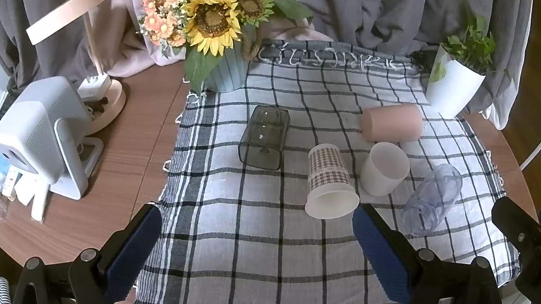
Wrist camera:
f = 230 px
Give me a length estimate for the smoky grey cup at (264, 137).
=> 110 millimeters, roughly.
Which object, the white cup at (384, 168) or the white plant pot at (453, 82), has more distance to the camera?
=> The white plant pot is the more distant one.
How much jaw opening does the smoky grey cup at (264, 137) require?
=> Just about 77 millimeters.
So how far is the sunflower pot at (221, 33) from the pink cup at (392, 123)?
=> The distance is about 327 millimeters.
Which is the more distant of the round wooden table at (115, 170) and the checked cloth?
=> It would be the round wooden table.
